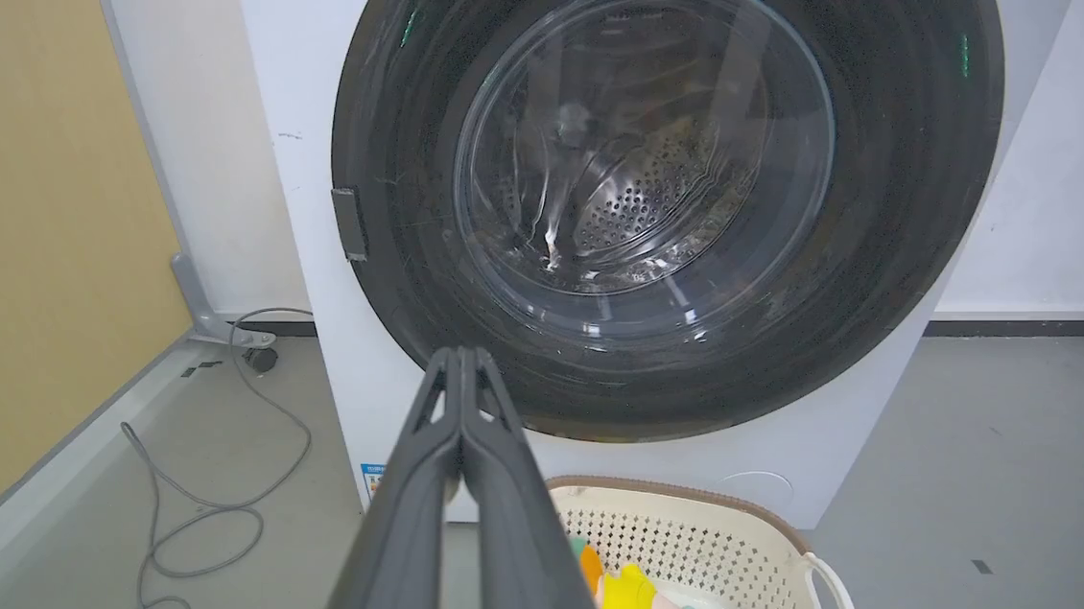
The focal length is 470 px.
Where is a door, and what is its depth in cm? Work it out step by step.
Position in the image: (898, 241)
Endpoints: (337, 221), (970, 221)
Size in pixels = 970 - 337 = 633 px
True size: about 49.6 cm
Distance from the camera = focal length * true size / size in pixels = 470 * 49.6 / 633 = 36.8 cm
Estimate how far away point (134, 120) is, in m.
0.895
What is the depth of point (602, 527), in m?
0.579
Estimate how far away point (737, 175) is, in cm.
42.3
